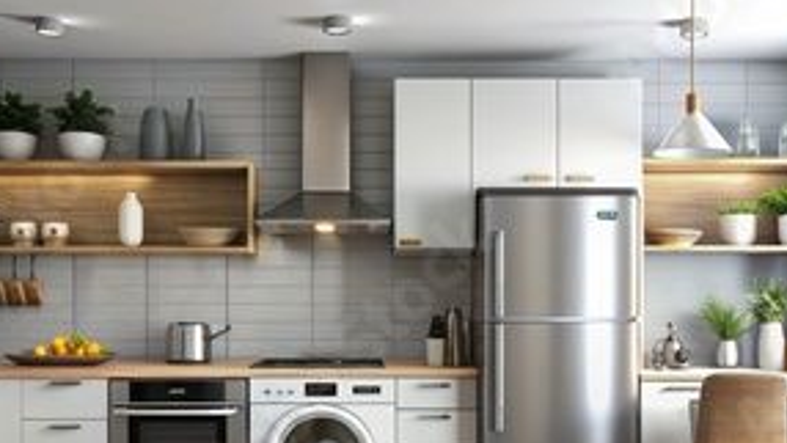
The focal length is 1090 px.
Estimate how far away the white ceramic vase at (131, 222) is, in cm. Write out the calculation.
Edge pixels: (131, 191), (131, 246)
Real span: about 28.3 cm
Span in the image = 246 - 191 = 55 px
Distance from the camera = focal length * real span / span in the image = 1090 * 28.3 / 55 = 560.9 cm
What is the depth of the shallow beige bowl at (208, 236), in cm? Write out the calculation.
Edge pixels: (179, 233), (238, 233)
Real span: about 30.3 cm
Span in the image = 238 - 179 = 59 px
Distance from the camera = focal length * real span / span in the image = 1090 * 30.3 / 59 = 559.8 cm
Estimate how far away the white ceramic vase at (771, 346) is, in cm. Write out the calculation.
Edge pixels: (771, 321), (771, 370)
Real span: about 25.4 cm
Span in the image = 370 - 321 = 49 px
Distance from the camera = focal length * real span / span in the image = 1090 * 25.4 / 49 = 565.0 cm
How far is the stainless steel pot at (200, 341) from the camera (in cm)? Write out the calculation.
Edge pixels: (166, 330), (231, 330)
Real span: about 33.1 cm
Span in the image = 231 - 166 = 65 px
Distance from the camera = focal length * real span / span in the image = 1090 * 33.1 / 65 = 555.1 cm
